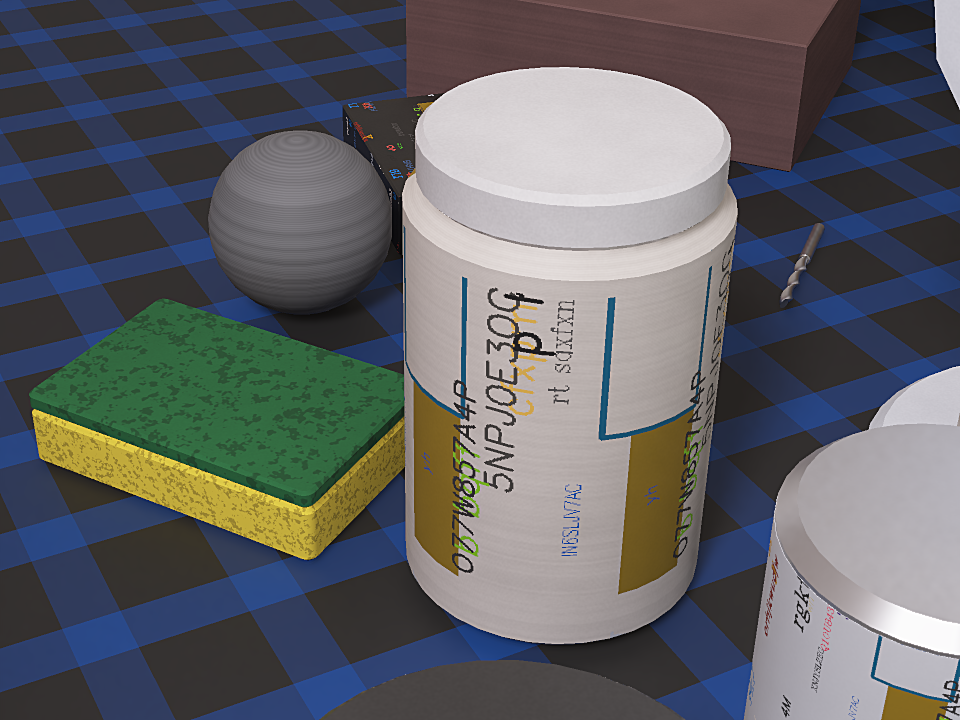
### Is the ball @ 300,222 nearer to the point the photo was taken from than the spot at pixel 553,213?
no

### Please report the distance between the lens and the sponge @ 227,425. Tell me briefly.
Close to 19.4 in.

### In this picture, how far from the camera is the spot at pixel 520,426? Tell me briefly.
About 16.0 in from the camera.

